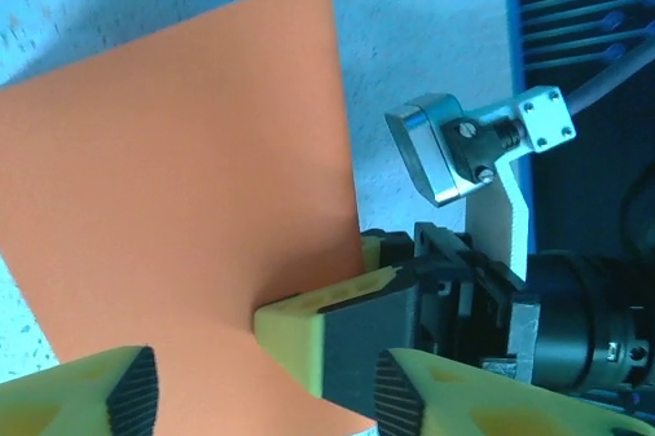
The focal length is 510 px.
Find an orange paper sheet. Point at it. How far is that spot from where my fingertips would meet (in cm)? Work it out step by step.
Where the fingertips would meet: pixel (265, 372), depth ~ 9.3 cm
Orange paper sheet: pixel (159, 186), depth ~ 19.8 cm
Forward = object depth - fingertip depth = 19.8 - 9.3 = 10.5 cm
Right of the fingertips ~ -4.0 cm
Down from the fingertips ~ -3.4 cm
Total distance = sqrt(forward**2 + right**2 + down**2) = sqrt(10.5**2 + (-4.0)**2 + (-3.4)**2) = 11.7 cm
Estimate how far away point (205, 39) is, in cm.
19.4
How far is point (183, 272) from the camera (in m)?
0.206
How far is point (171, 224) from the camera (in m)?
0.201
